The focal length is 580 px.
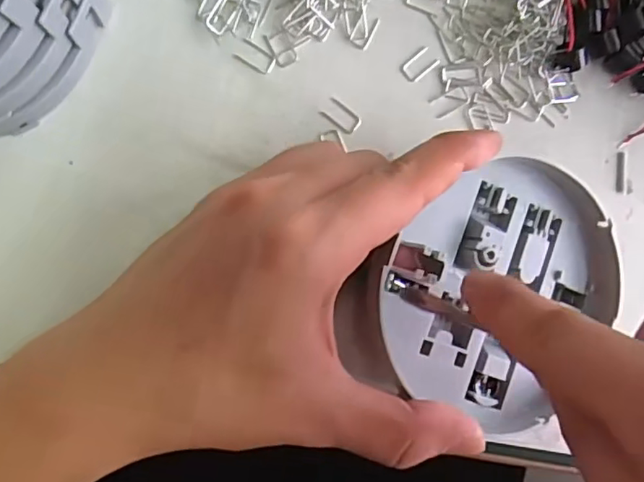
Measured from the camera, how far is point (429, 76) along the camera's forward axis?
247 mm

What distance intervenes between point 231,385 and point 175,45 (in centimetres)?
14.1

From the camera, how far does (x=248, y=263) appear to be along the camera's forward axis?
0.551 feet

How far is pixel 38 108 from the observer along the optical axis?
8.61 inches

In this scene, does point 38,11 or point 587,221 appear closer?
point 38,11

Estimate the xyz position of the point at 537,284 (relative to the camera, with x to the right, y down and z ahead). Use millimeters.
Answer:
(86, 18, 234)

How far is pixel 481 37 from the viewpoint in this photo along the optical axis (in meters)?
0.250

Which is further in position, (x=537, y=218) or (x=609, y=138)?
(x=609, y=138)

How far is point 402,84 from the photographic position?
246 millimetres

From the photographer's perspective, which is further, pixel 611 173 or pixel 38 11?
pixel 611 173

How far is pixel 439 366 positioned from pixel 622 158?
0.128 metres

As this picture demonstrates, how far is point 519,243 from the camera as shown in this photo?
229mm

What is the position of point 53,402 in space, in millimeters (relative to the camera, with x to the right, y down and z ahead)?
(-81, 49, 174)

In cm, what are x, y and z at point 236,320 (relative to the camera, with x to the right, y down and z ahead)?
(-2.5, 2.3, 16.7)

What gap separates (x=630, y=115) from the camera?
0.853 ft

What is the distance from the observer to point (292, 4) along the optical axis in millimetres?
239

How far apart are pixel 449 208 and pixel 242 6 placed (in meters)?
0.117

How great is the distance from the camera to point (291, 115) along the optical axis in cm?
23.8

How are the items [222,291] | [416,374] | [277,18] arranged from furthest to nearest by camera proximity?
[277,18], [416,374], [222,291]

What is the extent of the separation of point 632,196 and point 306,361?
0.174 m

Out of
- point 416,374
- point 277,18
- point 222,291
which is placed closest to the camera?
point 222,291

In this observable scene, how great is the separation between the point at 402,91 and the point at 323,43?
0.039 metres

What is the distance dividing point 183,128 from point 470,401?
0.156m
